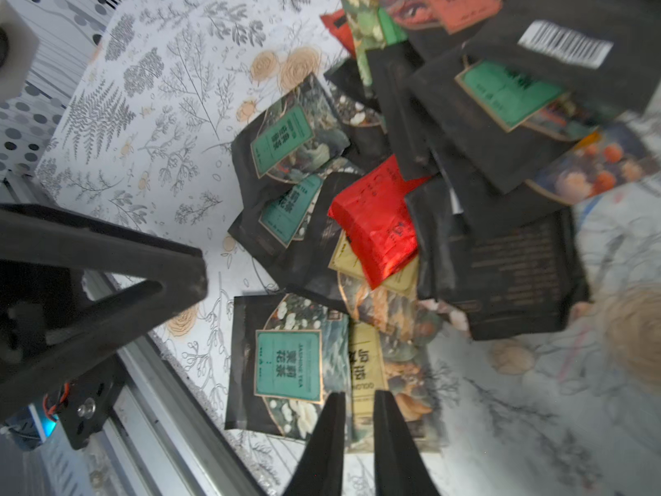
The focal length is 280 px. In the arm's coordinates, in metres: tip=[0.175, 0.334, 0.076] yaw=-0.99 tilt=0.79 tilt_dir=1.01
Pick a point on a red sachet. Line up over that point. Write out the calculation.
Red sachet: pixel (369, 211)
Where the gripper would land: (402, 377)
Gap right in the picture ≈ -0.010 m
Gap up in the picture ≈ 0.081 m
Picture right, in the arm's axes = (cos(yaw), sin(yaw)) = (cos(-0.99), sin(-0.99)) = (0.549, -0.836)
Picture up, in the arm's axes = (-sin(yaw), cos(yaw)) = (0.836, 0.549)
Move = gap right * picture right + gap up * picture up = -0.010 * (0.549, -0.836) + 0.081 * (0.836, 0.549) = (0.062, 0.053) m
New position = tip + move = (0.175, 0.334) + (0.062, 0.053) = (0.237, 0.387) m
Length of the move = sqrt(0.062^2 + 0.053^2) = 0.082 m
Lined up already (within 0.02 m)? 0.082 >= 0.02, so no
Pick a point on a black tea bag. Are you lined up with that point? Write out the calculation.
Black tea bag: pixel (598, 47)
Where the gripper would land: (402, 377)
Gap right in the picture ≈ 0.098 m
Gap up in the picture ≈ 0.138 m
Picture right, in the arm's axes = (cos(yaw), sin(yaw)) = (cos(-0.99), sin(-0.99)) = (0.549, -0.836)
Picture up, in the arm's axes = (-sin(yaw), cos(yaw)) = (0.836, 0.549)
Move = gap right * picture right + gap up * picture up = 0.098 * (0.549, -0.836) + 0.138 * (0.836, 0.549) = (0.169, -0.006) m
New position = tip + move = (0.175, 0.334) + (0.169, -0.006) = (0.344, 0.328) m
Length of the move = sqrt(0.169^2 + (-0.006)^2) = 0.169 m
Lined up (within 0.02 m)? 0.169 >= 0.02, so no
